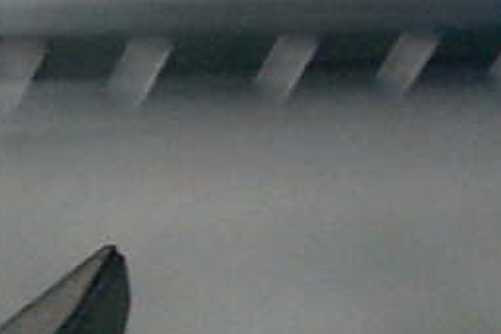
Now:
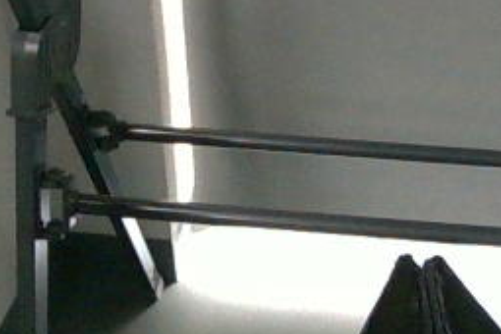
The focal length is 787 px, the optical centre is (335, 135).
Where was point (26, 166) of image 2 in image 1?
out of view
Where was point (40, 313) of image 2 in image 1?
out of view
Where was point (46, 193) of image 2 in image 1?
out of view
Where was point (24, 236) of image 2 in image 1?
out of view
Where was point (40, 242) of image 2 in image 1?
out of view
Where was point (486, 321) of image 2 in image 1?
on the gripper
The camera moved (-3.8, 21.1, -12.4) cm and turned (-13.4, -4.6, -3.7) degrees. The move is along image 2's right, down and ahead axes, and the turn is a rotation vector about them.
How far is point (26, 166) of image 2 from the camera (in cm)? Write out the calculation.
Match in image 1: out of view, so can't triangulate
Depth ≈ 96.0 cm
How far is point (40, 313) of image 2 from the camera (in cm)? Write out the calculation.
Match in image 1: out of view, so can't triangulate
Depth ≈ 103.7 cm
